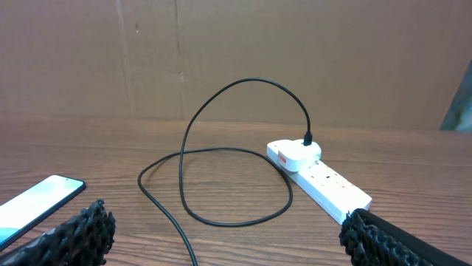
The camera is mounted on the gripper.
Operator check: the phone left or right of TCP?
A) right
B) left
Answer: B) left
Moving forward 30 cm along where it's aimed, does the hand stay short of the phone?
A) Yes
B) No
Answer: B) No
